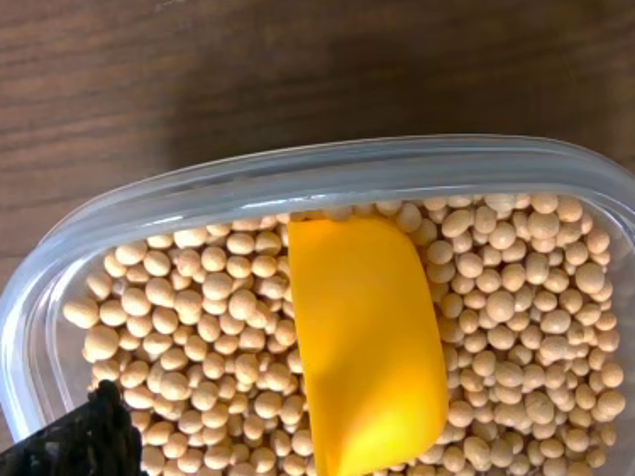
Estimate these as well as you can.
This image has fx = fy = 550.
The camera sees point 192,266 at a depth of 139 mm.
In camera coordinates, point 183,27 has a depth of 176 mm.
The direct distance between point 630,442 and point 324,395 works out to 85 mm.
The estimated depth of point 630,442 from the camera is 140 mm.
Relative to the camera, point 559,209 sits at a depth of 127 mm.
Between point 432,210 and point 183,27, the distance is 100 mm.
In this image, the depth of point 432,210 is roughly 133 mm.
